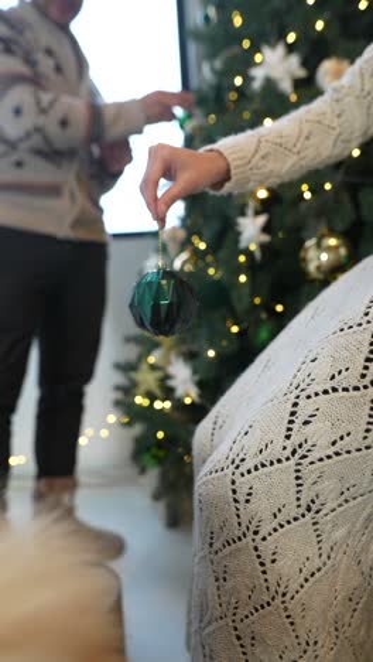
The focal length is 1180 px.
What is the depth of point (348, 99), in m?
1.564
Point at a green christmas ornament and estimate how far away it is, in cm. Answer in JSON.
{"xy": [163, 303], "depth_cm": 146.8}
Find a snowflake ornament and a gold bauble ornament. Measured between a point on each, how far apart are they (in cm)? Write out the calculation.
Snowflake ornament: pixel (252, 229), depth ≈ 222.5 cm
Gold bauble ornament: pixel (325, 256), depth ≈ 213.1 cm
Difference across the image ≈ 13.9 cm
Depth difference = 222.5 − 213.1 = 9.4 cm
Distance = √(difference across the image² + depth difference²) = √(13.9² + 9.4²) = 16.8 cm
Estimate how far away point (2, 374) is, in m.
2.293
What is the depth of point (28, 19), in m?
2.118
